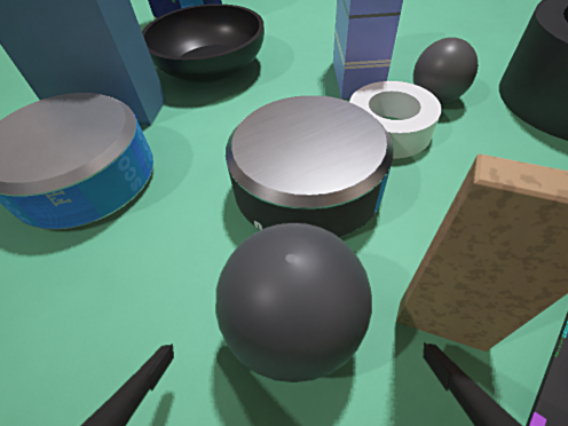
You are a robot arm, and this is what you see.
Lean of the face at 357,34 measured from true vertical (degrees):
0
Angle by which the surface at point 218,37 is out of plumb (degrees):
52
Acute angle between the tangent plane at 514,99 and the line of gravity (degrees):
0
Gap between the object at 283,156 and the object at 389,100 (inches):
0.2
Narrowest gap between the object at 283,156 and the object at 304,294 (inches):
0.6
